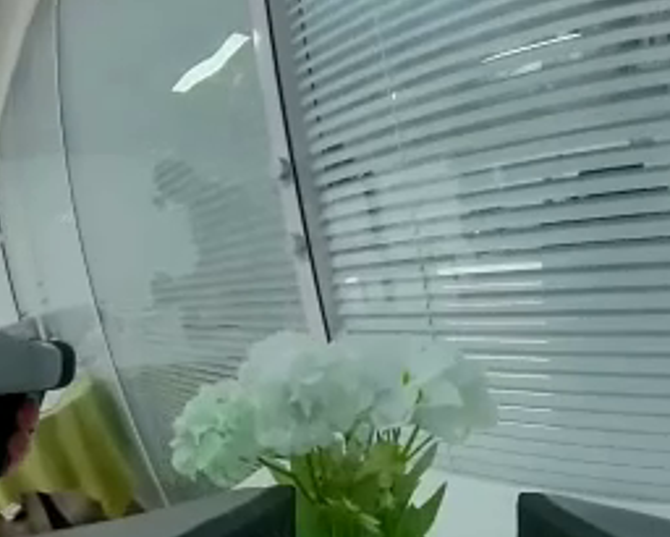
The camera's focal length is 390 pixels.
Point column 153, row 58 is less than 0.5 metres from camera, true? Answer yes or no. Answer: No
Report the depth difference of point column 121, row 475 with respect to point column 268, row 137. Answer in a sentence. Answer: Depth difference is 0.904 metres.
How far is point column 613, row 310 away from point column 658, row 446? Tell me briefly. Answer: About 0.161 metres, straight-line.
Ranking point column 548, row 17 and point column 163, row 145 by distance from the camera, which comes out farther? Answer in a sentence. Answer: I'd go with point column 163, row 145.
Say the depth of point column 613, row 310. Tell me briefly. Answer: Close to 0.327 metres.
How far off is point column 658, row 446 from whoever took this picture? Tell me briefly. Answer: 0.302 metres from the camera.
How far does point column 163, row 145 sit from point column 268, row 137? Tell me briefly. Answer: Around 0.342 metres, point to point.
